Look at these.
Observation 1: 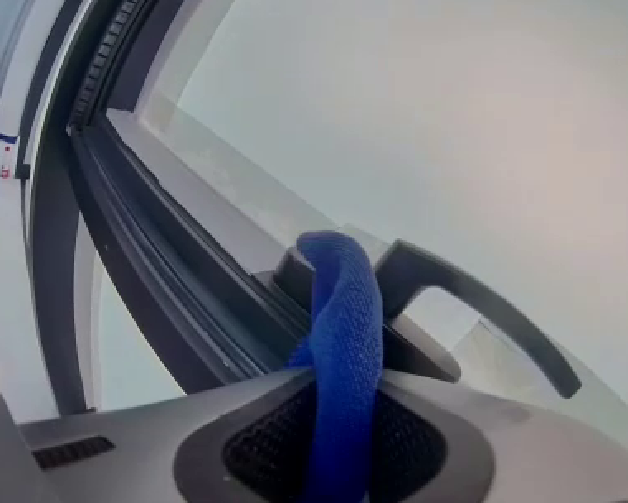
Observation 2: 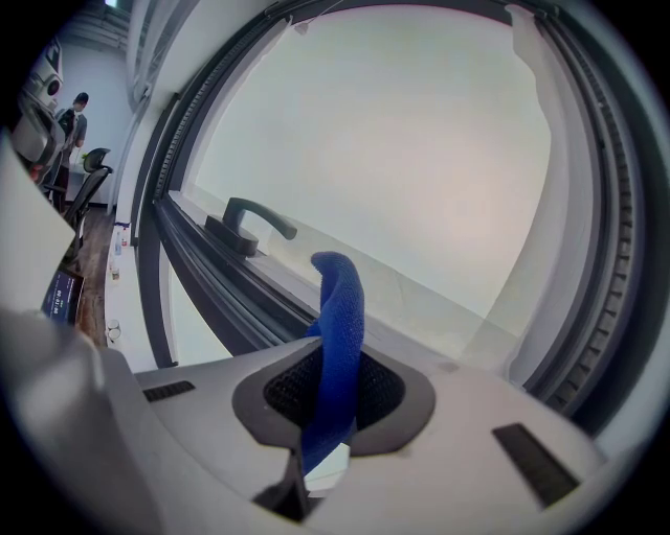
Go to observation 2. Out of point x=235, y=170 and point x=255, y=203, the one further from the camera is point x=235, y=170.
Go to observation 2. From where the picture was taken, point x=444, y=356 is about 12.6 cm away.
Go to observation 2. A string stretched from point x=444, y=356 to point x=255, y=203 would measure 26.6 cm.
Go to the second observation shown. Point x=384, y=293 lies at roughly 14.7 cm from the camera.
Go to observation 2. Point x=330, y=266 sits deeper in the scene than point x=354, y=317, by 2.2 cm.
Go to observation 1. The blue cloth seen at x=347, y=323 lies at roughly 8.9 cm from the camera.
